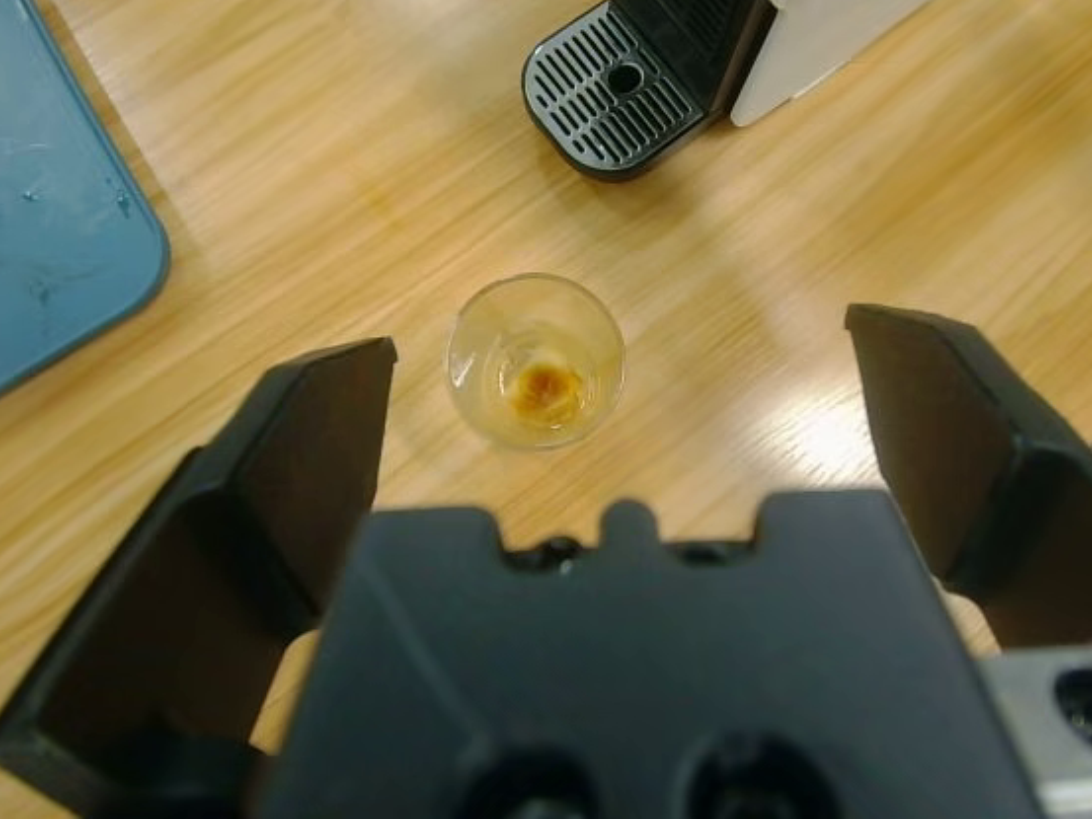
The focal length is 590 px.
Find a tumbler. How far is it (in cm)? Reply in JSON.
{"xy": [536, 360], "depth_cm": 31.4}
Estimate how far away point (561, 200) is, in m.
0.327
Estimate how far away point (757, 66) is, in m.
0.280
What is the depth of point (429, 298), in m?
0.313
